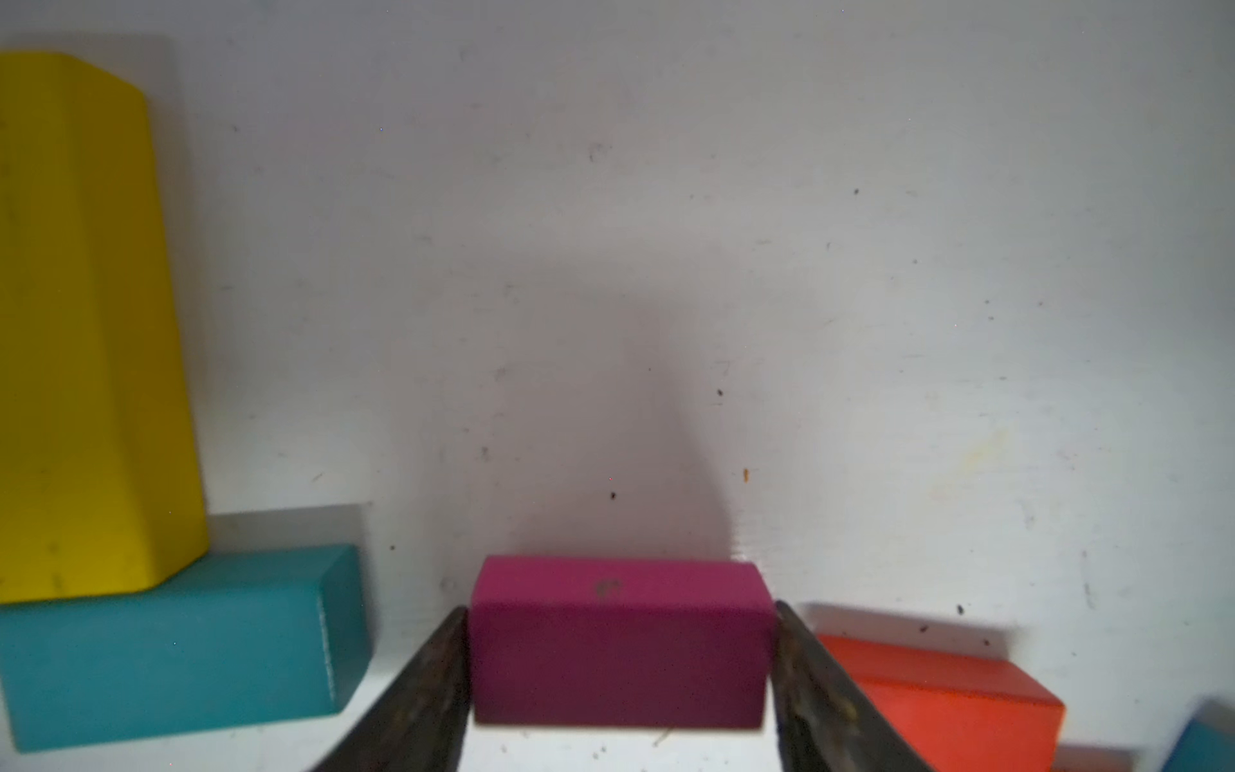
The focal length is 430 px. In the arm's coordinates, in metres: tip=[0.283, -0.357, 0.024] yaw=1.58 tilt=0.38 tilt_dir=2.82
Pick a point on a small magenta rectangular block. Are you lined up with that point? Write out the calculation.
Small magenta rectangular block: pixel (618, 670)
Where the gripper would land: (615, 623)
Error right in the image: about -0.001 m
Error up in the image: about 0.000 m
Image right, in the arm's axes = (cos(yaw), sin(yaw)) = (cos(1.58), sin(1.58)) = (-0.009, 1.000)
Image up, in the arm's axes = (-sin(yaw), cos(yaw)) = (-1.000, -0.009)
Move = error right * image right + error up * image up = -0.001 * (-0.009, 1.000) + 0.000 * (-1.000, -0.009) = (0.000, -0.001) m
Goal = tip + move = (0.283, -0.357) + (0.000, -0.001) = (0.283, -0.358) m
Distance to move = sqrt(0.000^2 + (-0.001)^2) = 0.001 m
Lined up (within 0.02 m)? 0.001 < 0.02, so yes
